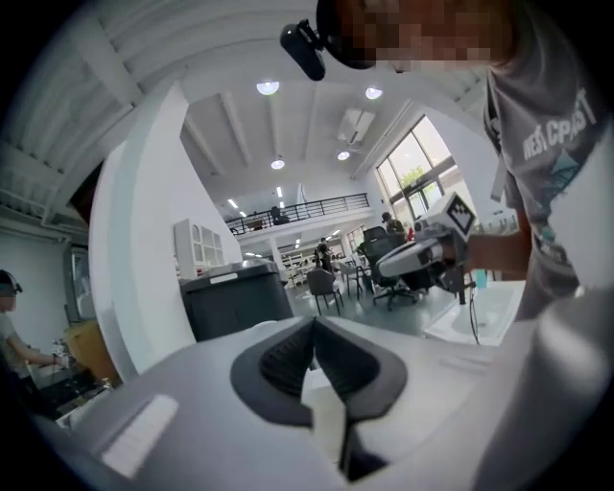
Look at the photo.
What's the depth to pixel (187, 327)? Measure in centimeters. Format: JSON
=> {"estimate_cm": 49.9}
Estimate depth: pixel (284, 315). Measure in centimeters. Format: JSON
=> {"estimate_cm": 74.2}
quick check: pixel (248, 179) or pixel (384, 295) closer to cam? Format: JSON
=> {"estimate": "pixel (384, 295)"}
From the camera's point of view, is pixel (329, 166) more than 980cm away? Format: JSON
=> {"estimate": false}
